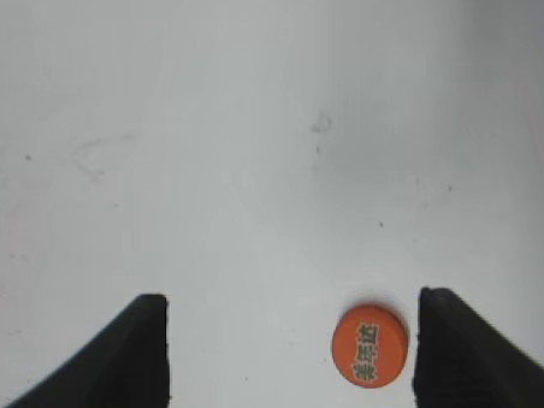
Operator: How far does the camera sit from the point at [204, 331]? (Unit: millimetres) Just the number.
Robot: 260
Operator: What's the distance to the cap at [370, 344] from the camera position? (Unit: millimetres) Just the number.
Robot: 232
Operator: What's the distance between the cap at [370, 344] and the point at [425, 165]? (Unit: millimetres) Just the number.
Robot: 74
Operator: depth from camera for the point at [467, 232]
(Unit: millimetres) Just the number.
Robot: 219
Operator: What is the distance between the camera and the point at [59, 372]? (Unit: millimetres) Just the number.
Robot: 89
